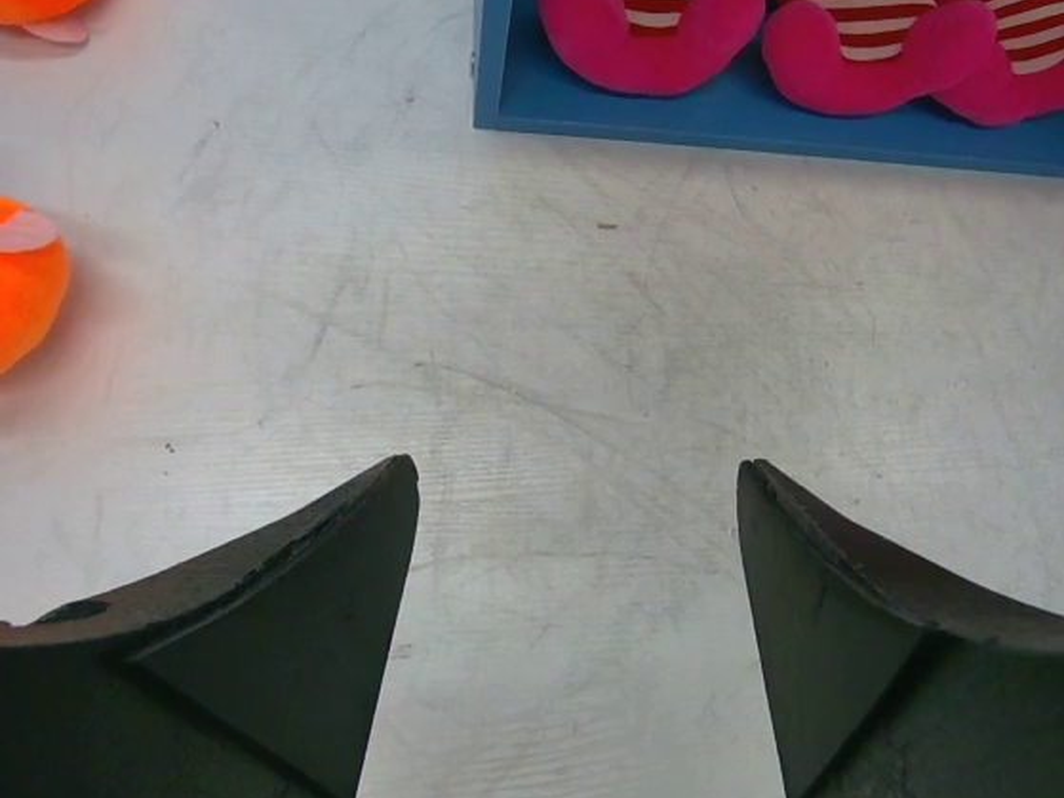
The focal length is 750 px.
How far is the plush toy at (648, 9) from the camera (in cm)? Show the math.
Physical size ≈ 10.4 cm
Opposite edges: (541, 9), (764, 9)
Apparent size = 764 - 541 = 223 px
Distance from the camera = focal length × physical size / apparent size = 750 × 10.4 / 223 = 35.0 cm
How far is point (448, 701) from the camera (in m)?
0.324
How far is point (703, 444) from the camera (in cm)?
37.8
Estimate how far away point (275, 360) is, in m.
0.345
